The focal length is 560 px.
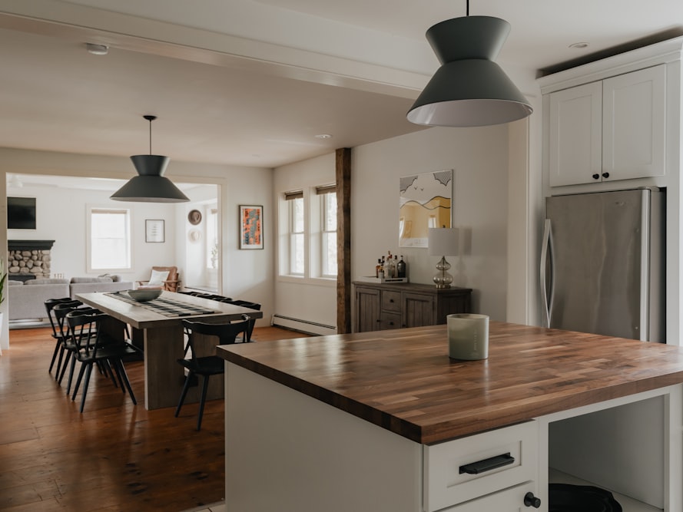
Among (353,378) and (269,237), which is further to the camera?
(269,237)

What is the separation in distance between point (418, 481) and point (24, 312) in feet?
31.7

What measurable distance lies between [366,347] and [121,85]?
357cm

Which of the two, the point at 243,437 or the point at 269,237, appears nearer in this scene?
the point at 243,437

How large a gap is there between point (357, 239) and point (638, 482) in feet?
18.8

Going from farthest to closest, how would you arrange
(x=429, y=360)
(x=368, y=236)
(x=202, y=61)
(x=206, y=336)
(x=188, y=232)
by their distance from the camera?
(x=188, y=232), (x=368, y=236), (x=206, y=336), (x=202, y=61), (x=429, y=360)

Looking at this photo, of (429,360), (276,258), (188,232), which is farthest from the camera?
(188,232)

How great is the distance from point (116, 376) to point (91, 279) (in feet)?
15.6

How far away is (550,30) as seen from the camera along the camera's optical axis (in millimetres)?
3569

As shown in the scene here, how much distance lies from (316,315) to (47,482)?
5.33 meters

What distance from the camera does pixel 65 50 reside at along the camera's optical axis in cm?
383

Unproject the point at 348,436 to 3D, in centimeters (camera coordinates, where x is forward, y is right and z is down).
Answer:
(151, 2, 48)

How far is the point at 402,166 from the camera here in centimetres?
661

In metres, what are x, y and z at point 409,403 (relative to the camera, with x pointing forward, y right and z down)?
(1.39, 0.17, 0.36)

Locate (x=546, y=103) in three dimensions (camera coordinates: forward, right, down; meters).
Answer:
(4.35, 1.59, -1.18)

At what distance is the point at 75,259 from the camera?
12.9 meters

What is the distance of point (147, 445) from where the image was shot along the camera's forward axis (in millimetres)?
3720

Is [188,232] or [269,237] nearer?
[269,237]

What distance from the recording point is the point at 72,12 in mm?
2734

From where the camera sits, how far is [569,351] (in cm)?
209

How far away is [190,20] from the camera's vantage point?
3026mm

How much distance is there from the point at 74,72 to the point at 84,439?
270 centimetres

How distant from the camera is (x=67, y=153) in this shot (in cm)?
793
